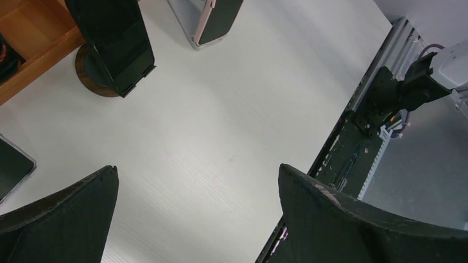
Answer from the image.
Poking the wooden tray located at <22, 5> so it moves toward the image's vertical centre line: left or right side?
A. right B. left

B

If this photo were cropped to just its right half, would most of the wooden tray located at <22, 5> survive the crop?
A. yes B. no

B

